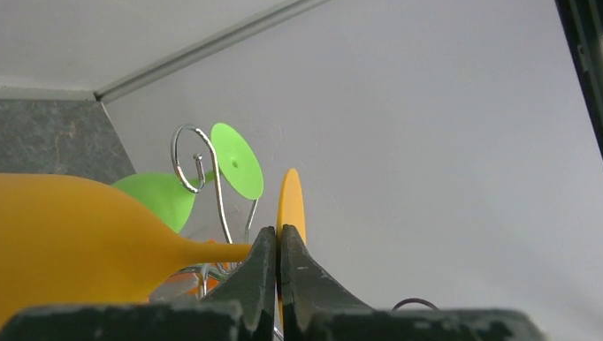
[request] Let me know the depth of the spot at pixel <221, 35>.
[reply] Looks like 0.787 m.
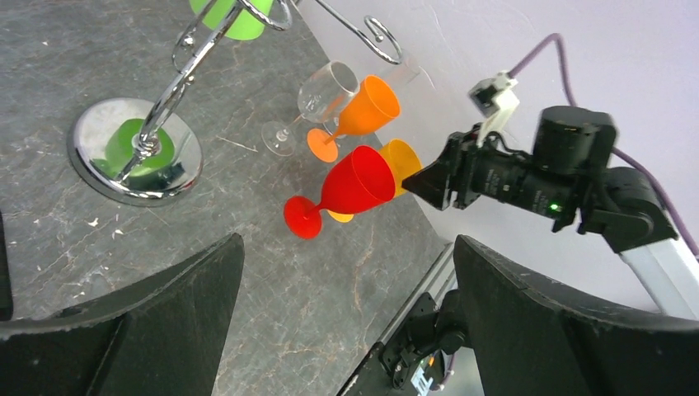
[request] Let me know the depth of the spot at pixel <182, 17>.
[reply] Looks like 0.586 m.
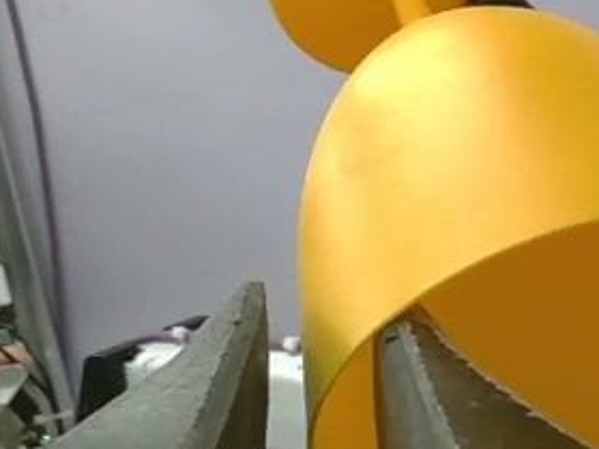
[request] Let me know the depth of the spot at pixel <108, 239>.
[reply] Looks like 0.903 m.
